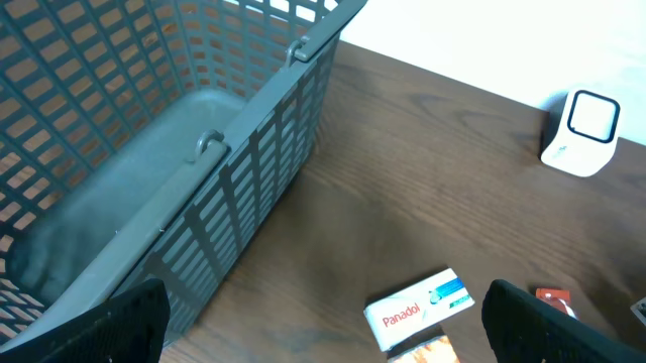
**does the camera sit more than 1 metre from the scanner at (584, 132)**
no

**the depth at pixel (308, 108), in m? Roughly is fine. Digits only.**
0.33

**Depth to pixel (541, 57), please. Give it in m. Roughly is fine. Digits only.**
0.57

**Determine the distance from pixel (95, 320) to the scanner at (584, 132). Give it in m. Roughly is fine. Digits only.**
0.66

**How far does pixel (44, 257) lie from the point of view of this shot, in m? Roughly is fine. Digits only.**
0.38

**Tell which is farther away: pixel (95, 320) or pixel (54, 233).**
pixel (54, 233)

**If you measured straight from pixel (541, 57) to pixel (44, 257) with a ruler, what would you get, in m? Roughly is fine. Digits only.**
0.80

